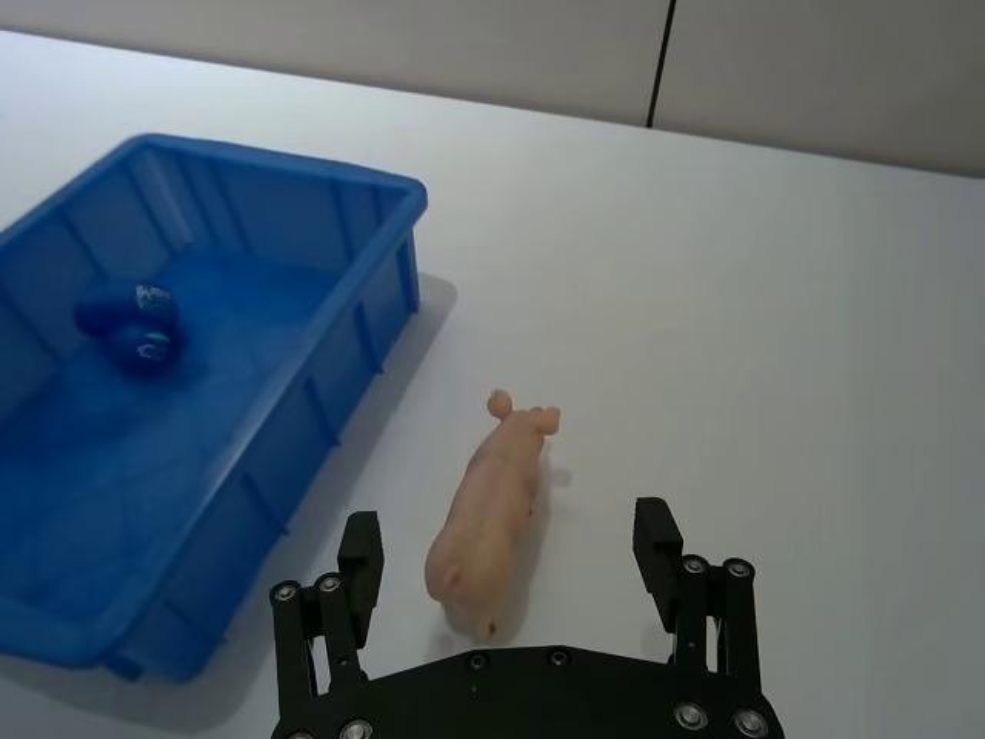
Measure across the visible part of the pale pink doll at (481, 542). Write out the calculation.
Physical size: about 9.0 cm
Edges: (457, 628), (521, 408)
Size in pixels = sqrt((521 - 457)^2 + (628 - 408)^2) = 229 px
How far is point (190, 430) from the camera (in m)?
0.292
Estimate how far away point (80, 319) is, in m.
0.296
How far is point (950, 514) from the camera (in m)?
0.261
